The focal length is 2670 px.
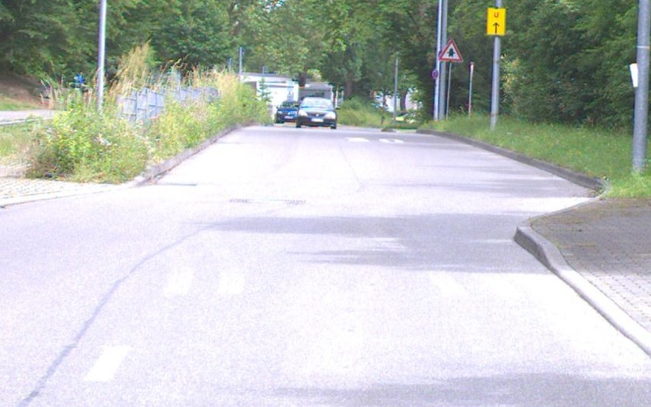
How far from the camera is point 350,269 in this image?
1979 centimetres

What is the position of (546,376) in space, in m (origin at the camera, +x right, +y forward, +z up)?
(1.08, 13.08, -0.84)

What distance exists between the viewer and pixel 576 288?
1828 cm

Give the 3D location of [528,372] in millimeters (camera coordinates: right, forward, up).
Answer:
(1010, 13283, -832)

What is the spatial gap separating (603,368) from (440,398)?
1495mm

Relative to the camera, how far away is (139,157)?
32165 millimetres

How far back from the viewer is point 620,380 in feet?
42.6

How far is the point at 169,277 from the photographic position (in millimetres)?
18795

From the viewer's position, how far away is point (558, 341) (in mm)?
14971

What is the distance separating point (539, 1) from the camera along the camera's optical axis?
6544cm

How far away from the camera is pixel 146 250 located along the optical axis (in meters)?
21.1

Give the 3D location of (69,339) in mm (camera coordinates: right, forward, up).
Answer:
(-1401, 14813, -741)

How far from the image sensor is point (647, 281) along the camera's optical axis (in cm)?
1860
